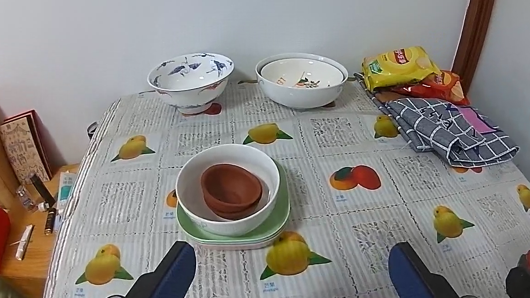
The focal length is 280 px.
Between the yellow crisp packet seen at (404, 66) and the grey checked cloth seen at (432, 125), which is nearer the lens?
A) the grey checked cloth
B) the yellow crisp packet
A
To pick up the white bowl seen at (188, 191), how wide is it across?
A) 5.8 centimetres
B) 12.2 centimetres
B
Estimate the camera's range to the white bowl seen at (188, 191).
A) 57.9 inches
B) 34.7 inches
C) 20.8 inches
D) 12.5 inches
D
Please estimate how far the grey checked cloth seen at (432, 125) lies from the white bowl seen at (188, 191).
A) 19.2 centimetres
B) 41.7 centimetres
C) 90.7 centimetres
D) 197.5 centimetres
B
